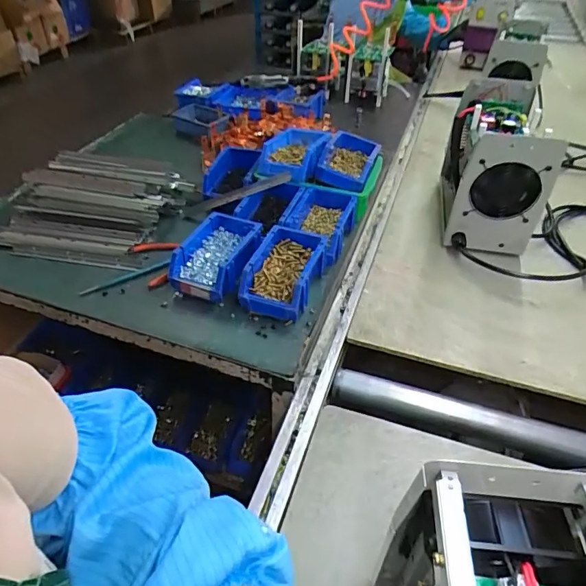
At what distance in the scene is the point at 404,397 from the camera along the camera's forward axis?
664 mm

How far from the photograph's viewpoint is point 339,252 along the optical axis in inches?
33.04

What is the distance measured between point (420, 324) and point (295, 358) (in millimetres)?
235

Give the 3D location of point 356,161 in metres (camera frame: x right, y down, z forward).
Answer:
(0.135, -0.280, 0.950)

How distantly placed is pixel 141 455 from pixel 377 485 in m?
0.336

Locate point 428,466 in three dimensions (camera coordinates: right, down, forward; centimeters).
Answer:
(9.6, 12.3, 31.6)

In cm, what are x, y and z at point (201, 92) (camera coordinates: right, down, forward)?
(-28.7, -62.8, 139.7)

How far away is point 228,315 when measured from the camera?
0.733m

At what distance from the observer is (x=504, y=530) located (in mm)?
330

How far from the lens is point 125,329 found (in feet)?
2.308

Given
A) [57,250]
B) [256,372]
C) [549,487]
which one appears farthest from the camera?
[57,250]

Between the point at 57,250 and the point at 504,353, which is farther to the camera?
the point at 57,250

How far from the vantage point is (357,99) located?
1.493m

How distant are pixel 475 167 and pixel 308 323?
0.380 metres

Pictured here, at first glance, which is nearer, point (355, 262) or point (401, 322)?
point (401, 322)

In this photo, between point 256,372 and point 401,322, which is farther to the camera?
point 401,322

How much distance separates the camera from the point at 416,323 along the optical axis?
2.460 feet

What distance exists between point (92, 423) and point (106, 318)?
0.443 metres

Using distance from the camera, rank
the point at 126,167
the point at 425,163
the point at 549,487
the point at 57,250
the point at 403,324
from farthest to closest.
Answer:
the point at 425,163
the point at 126,167
the point at 57,250
the point at 403,324
the point at 549,487

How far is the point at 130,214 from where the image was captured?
87.3cm

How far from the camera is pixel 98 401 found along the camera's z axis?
0.318m

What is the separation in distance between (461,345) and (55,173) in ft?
2.865

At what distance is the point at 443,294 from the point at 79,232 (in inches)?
27.35
